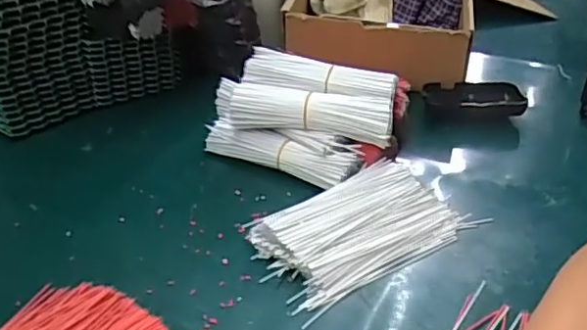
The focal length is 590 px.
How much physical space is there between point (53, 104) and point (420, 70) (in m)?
0.436

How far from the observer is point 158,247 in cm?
45.8

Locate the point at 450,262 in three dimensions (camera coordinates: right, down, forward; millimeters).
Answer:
(120, 75, 449)

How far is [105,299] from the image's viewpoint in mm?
389

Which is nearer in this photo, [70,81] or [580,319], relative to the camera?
[580,319]

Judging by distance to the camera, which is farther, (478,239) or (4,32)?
(4,32)

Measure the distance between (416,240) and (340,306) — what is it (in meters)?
0.091

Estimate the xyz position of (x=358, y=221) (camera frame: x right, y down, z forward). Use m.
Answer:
(0.051, 0.044, 0.465)

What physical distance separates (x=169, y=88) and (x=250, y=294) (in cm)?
33.8

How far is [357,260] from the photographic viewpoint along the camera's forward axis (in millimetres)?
438

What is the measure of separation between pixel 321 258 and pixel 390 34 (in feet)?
1.089

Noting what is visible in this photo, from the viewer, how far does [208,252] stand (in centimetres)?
45.8

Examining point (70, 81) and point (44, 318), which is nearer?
point (44, 318)

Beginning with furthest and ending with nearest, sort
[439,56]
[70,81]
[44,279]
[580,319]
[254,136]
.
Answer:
1. [439,56]
2. [70,81]
3. [254,136]
4. [44,279]
5. [580,319]

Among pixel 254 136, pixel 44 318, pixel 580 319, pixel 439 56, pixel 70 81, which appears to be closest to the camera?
pixel 580 319

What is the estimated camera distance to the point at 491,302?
412 millimetres

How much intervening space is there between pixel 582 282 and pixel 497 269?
98 millimetres

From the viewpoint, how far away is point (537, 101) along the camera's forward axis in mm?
678

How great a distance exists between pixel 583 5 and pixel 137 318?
3.152 ft

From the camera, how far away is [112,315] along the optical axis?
379 mm

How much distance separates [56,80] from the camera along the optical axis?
24.00 inches

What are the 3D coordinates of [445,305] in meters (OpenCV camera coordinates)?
(0.108, 0.099, 0.416)

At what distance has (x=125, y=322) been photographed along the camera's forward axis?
0.376 m
